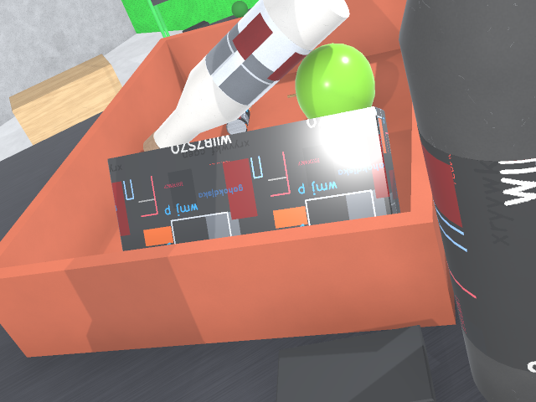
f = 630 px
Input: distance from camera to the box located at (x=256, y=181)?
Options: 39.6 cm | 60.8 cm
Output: 39.6 cm
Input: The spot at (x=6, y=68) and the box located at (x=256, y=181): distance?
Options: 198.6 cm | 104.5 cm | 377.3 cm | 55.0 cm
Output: 377.3 cm
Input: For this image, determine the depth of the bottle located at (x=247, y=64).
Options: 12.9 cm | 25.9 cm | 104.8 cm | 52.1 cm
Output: 52.1 cm
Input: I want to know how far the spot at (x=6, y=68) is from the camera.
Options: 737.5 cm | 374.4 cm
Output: 374.4 cm
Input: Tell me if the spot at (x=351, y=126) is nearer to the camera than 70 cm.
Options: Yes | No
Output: Yes
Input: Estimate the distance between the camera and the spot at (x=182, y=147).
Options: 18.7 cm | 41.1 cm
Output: 41.1 cm
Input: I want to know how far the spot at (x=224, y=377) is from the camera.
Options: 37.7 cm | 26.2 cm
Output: 37.7 cm
